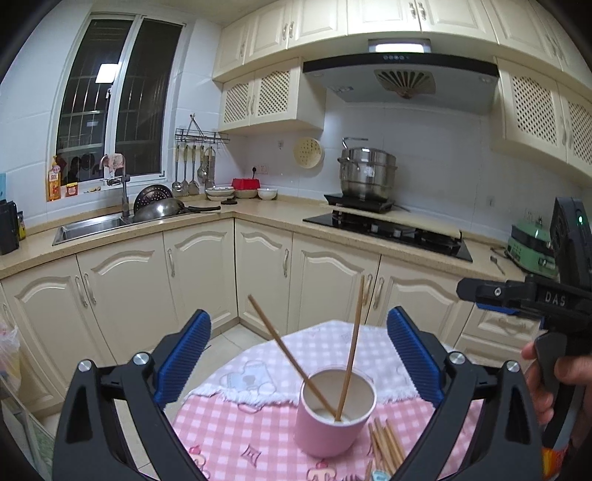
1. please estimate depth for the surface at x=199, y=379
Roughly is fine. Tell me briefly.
Seen from the camera, the surface at x=199, y=379 lies at a depth of 98 cm.
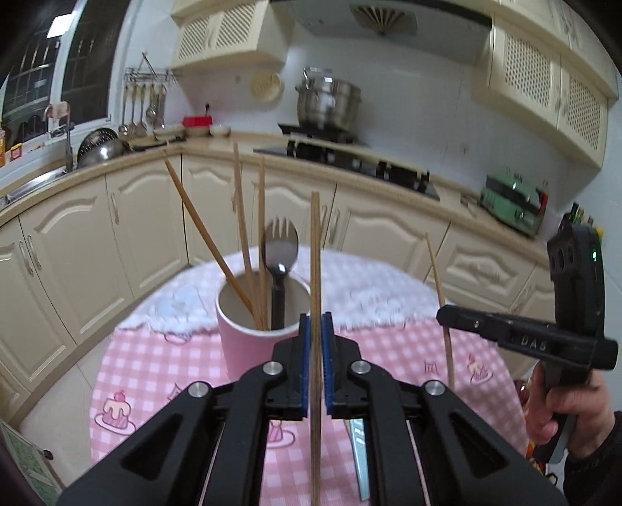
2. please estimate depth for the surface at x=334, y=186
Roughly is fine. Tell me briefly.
Seen from the camera, the surface at x=334, y=186 lies at a depth of 79 cm.
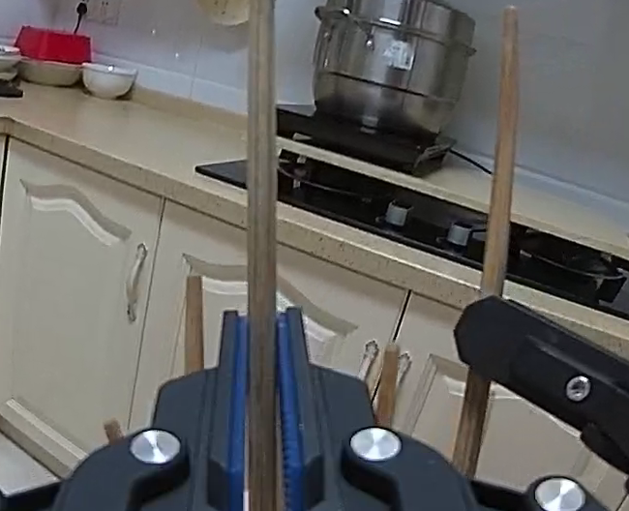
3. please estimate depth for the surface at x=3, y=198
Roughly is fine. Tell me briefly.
Seen from the camera, the surface at x=3, y=198 lies at a depth of 107 cm.
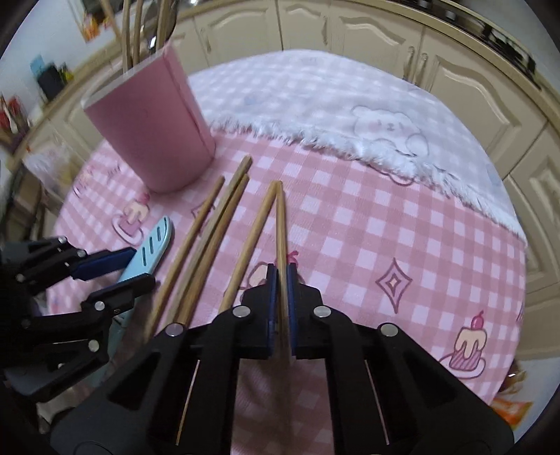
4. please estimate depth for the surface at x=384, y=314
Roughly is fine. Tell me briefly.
Seen from the camera, the surface at x=384, y=314 lies at a depth of 11 cm.
